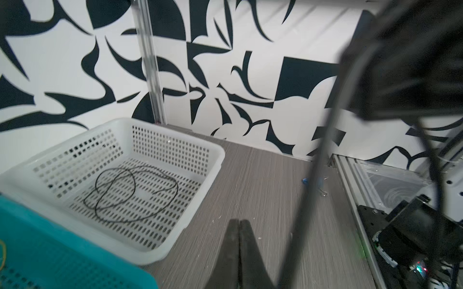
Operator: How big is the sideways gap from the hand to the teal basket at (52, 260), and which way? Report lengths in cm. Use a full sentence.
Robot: The off-center distance of the teal basket at (52, 260) from the gripper centerline is 28.0 cm to the left.
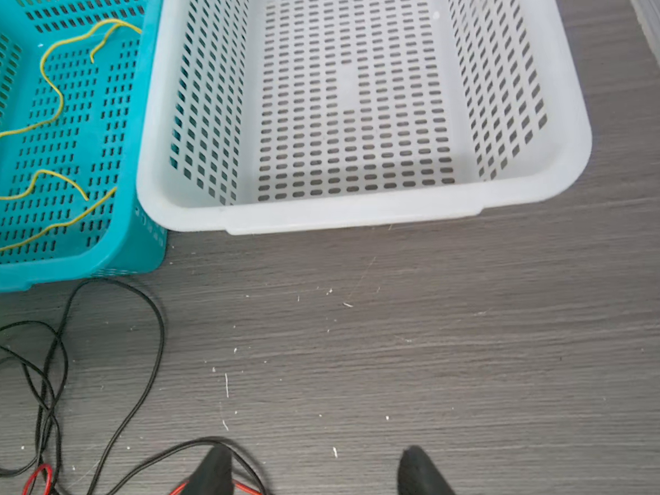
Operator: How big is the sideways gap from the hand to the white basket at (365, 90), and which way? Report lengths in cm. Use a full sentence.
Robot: The off-center distance of the white basket at (365, 90) from the gripper centerline is 3.8 cm to the right.
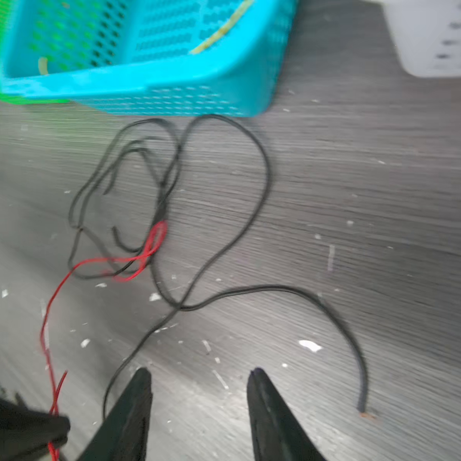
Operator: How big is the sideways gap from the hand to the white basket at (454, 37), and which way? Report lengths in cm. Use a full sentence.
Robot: The off-center distance of the white basket at (454, 37) from the gripper centerline is 11.3 cm to the right.
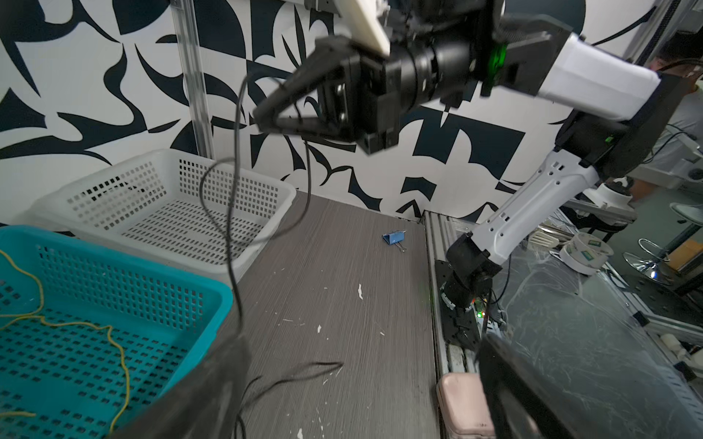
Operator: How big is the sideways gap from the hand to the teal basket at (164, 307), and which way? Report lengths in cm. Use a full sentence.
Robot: The off-center distance of the teal basket at (164, 307) from the gripper centerline is 28.5 cm to the left.
